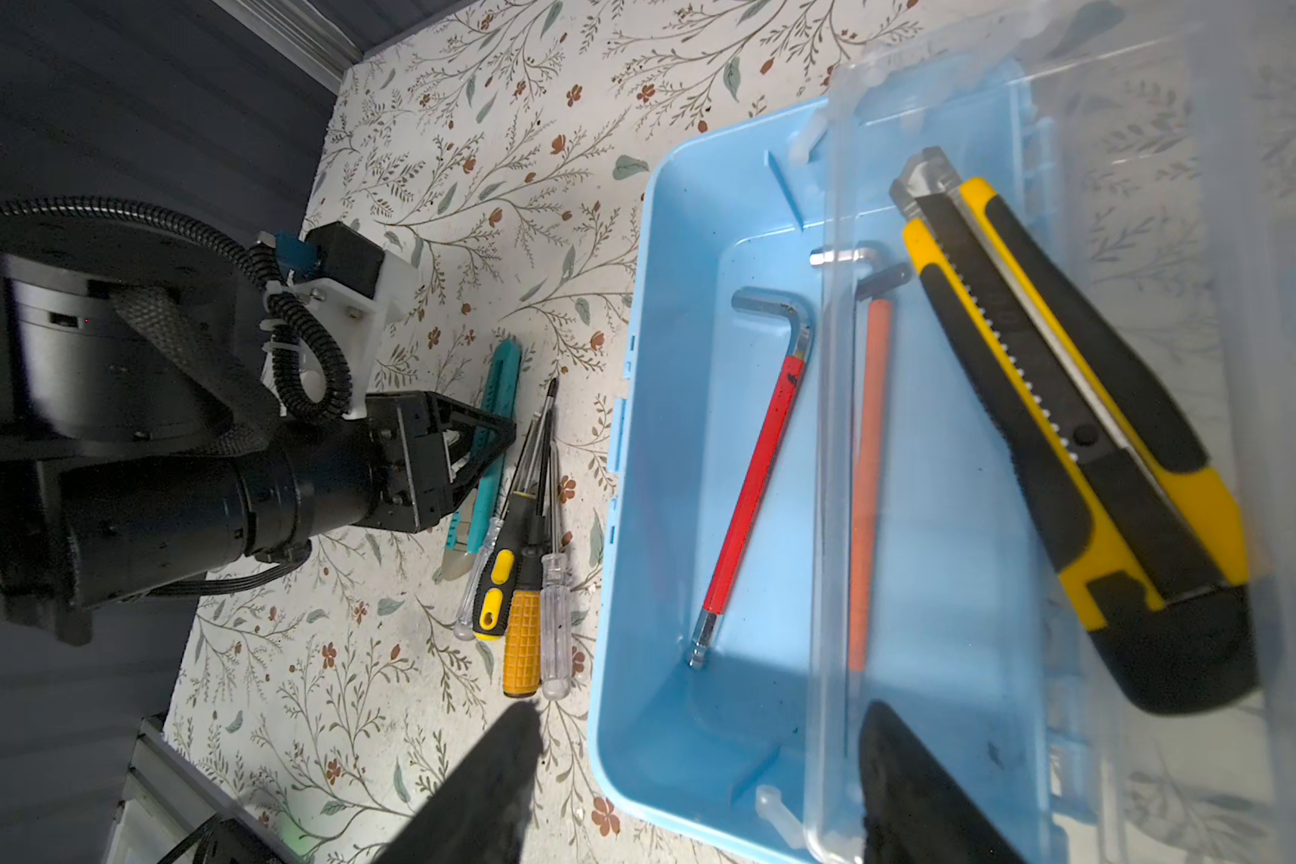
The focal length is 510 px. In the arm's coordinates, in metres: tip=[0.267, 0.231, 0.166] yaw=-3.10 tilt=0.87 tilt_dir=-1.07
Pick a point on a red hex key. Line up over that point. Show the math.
Red hex key: at (752, 487)
Going straight down, the gripper lands at: (852, 658)
Offset right in the picture ≈ -0.042 m
Offset up in the picture ≈ 0.074 m
Picture right, in the arm's axes = (cos(yaw), sin(yaw)) = (cos(-3.10), sin(-3.10)) = (-0.999, -0.042)
Picture up, in the arm's axes = (-sin(yaw), cos(yaw)) = (0.042, -0.999)
Move = offset right × picture right + offset up × picture up = -0.042 × (-0.999, -0.042) + 0.074 × (0.042, -0.999) = (0.045, -0.072) m
New position = tip + move = (0.267, 0.231) + (0.045, -0.072) = (0.312, 0.159) m
Length of the move = √(0.045² + (-0.072)²) = 0.085 m
Lined up already (within 0.02 m)? 0.085 ≥ 0.02, so no
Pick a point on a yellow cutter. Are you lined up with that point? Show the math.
Yellow cutter: at (1099, 438)
Going straight down, the gripper lands at: (852, 658)
Offset right in the picture ≈ 0.084 m
Offset up in the picture ≈ 0.059 m
Picture right, in the arm's axes = (cos(yaw), sin(yaw)) = (cos(-3.10), sin(-3.10)) = (-0.999, -0.042)
Picture up, in the arm's axes = (-sin(yaw), cos(yaw)) = (0.042, -0.999)
Move = offset right × picture right + offset up × picture up = 0.084 × (-0.999, -0.042) + 0.059 × (0.042, -0.999) = (-0.081, -0.062) m
New position = tip + move = (0.267, 0.231) + (-0.081, -0.062) = (0.186, 0.169) m
Length of the move = √((-0.081)² + (-0.062)²) = 0.102 m
Lined up (within 0.02 m)? 0.102 ≥ 0.02, so no
